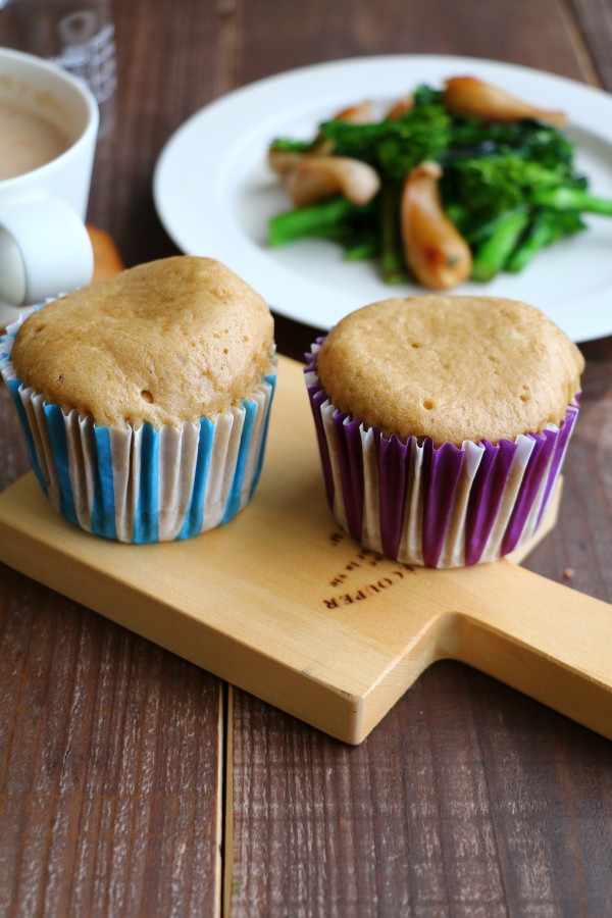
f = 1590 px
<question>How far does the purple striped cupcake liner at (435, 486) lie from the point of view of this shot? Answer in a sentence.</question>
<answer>Judging by eye, the purple striped cupcake liner at (435, 486) is 0.402m from the camera.</answer>
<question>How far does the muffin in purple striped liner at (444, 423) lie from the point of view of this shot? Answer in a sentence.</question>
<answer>Judging by eye, the muffin in purple striped liner at (444, 423) is 0.396m from the camera.</answer>
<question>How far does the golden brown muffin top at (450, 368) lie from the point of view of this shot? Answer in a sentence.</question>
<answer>Judging by eye, the golden brown muffin top at (450, 368) is 0.407m from the camera.</answer>
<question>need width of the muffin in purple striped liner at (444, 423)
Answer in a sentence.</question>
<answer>A gripper closing on the muffin in purple striped liner at (444, 423) needs an opening of about 0.071m.</answer>
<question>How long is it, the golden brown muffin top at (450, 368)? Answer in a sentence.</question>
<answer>Measured end to end, the golden brown muffin top at (450, 368) is approximately 0.068m.</answer>
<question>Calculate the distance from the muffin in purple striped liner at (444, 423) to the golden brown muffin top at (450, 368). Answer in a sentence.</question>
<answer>The distance separating the muffin in purple striped liner at (444, 423) and the golden brown muffin top at (450, 368) is roughly 0.019m.</answer>
